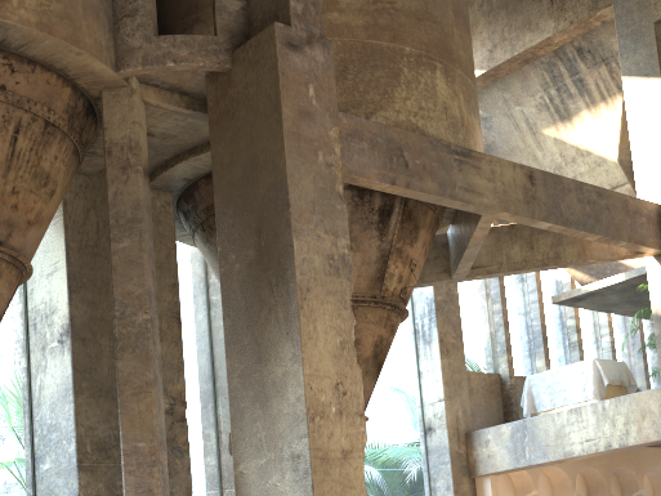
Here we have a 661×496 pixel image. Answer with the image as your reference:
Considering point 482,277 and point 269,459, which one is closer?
point 269,459

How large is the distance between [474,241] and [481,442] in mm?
4755

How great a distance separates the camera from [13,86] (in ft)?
33.1

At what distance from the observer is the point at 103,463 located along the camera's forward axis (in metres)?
11.7

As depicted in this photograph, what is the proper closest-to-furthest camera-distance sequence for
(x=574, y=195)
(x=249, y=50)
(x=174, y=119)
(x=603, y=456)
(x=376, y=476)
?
(x=249, y=50) < (x=174, y=119) < (x=574, y=195) < (x=603, y=456) < (x=376, y=476)

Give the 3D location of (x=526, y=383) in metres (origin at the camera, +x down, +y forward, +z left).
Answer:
(2.10, 17.55, -3.07)

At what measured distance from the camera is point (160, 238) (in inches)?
512

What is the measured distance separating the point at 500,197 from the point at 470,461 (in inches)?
237

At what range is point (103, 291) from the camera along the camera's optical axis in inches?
486

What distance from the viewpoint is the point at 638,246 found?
14.4 m

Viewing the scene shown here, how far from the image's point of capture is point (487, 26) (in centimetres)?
1794

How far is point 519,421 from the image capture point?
1674 cm

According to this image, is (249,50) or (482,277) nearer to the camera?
(249,50)

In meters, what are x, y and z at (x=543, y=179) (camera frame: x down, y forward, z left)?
(-0.79, 13.41, -2.49)

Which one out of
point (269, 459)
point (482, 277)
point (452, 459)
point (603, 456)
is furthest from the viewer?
point (603, 456)

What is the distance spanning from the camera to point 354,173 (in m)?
11.5

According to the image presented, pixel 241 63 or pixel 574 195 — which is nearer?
pixel 241 63

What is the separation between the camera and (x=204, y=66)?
10.5 metres

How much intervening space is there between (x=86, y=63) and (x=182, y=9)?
2829 millimetres

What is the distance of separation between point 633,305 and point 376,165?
921 centimetres

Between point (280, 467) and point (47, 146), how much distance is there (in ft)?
11.8

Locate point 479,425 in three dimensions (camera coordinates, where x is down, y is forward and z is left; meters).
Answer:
(2.84, 17.98, -2.40)

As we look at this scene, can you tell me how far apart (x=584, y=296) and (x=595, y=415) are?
3283mm
